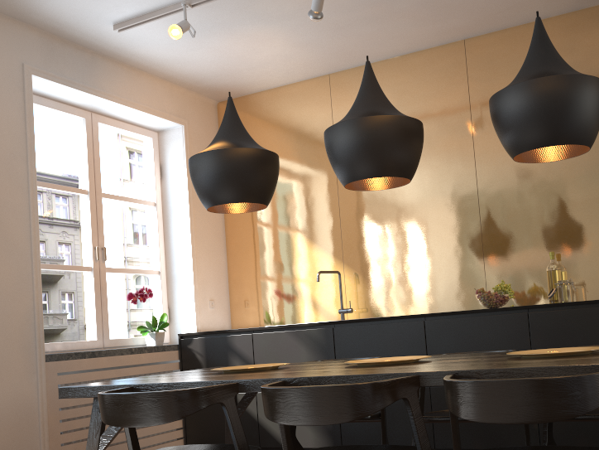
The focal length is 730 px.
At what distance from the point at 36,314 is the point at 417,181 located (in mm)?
2700

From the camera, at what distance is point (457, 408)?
193 centimetres

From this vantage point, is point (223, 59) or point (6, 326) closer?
point (6, 326)

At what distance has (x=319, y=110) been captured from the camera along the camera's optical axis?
573 cm

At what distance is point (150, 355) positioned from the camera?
508 centimetres

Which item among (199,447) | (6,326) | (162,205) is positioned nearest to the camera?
(199,447)

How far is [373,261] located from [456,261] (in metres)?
0.63

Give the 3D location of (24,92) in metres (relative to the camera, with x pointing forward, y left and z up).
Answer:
(4.48, 1.63, 0.78)

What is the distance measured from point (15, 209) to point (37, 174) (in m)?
56.5

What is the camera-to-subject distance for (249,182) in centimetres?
321

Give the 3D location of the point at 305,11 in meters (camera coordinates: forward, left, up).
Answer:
(4.61, -0.04, 1.31)

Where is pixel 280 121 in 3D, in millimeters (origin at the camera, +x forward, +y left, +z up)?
(5903, 152, 817)

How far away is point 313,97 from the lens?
227 inches

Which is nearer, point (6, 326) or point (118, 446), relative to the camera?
point (6, 326)

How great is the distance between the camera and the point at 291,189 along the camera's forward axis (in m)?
5.79

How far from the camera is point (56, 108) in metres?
5.00

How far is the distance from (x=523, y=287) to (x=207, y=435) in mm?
2425

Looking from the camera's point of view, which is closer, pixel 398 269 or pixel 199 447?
pixel 199 447

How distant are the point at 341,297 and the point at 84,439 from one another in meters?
2.00

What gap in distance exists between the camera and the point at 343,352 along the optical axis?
183 inches

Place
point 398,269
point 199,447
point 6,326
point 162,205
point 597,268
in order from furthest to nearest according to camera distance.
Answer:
point 162,205 → point 398,269 → point 597,268 → point 6,326 → point 199,447

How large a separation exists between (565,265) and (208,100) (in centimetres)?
313

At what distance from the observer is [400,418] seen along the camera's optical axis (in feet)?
14.5
